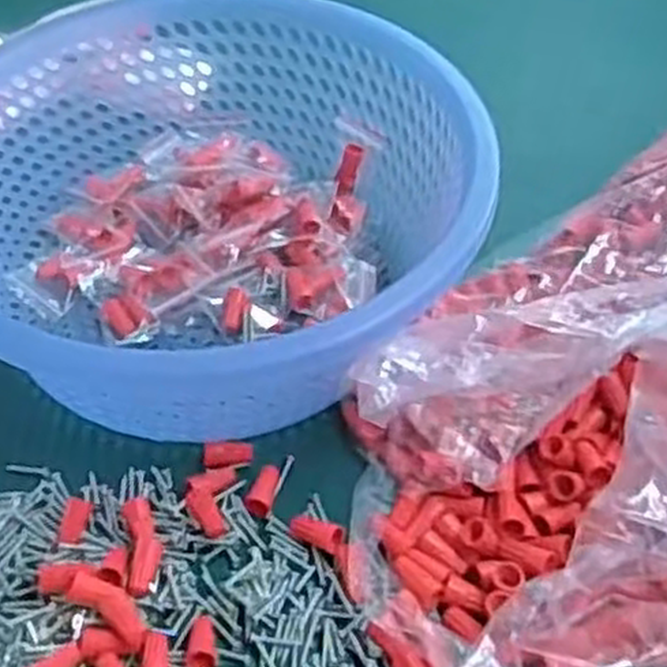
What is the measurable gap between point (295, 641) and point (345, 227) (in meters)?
0.223

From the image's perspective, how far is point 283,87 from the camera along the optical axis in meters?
0.540

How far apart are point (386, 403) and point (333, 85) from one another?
222 mm

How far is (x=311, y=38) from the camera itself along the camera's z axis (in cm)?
51.7

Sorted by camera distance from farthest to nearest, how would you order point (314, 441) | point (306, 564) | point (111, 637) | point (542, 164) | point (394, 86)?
point (542, 164)
point (394, 86)
point (314, 441)
point (306, 564)
point (111, 637)

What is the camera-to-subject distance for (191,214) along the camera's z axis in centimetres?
51.4

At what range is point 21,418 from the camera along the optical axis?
452 mm

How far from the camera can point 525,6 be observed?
0.744 meters

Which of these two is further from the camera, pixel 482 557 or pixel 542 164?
pixel 542 164

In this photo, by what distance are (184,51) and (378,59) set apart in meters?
0.115

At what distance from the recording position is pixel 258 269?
0.498 meters

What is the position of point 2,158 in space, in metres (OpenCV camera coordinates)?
(-0.180, -0.095, 0.489)

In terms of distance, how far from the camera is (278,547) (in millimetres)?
407

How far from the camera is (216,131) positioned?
0.559 m

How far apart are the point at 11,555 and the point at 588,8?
590 millimetres

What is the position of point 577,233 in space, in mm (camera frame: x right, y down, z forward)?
(126, -52, 495)

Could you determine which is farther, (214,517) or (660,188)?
(660,188)

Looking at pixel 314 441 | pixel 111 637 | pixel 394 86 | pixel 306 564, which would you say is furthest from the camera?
pixel 394 86

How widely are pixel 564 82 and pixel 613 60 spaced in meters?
0.039

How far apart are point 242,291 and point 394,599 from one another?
180 millimetres

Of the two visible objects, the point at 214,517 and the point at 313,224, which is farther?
the point at 313,224

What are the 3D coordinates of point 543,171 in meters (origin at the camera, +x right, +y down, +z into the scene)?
(0.158, -0.124, 0.716)

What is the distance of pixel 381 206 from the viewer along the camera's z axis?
1.726ft
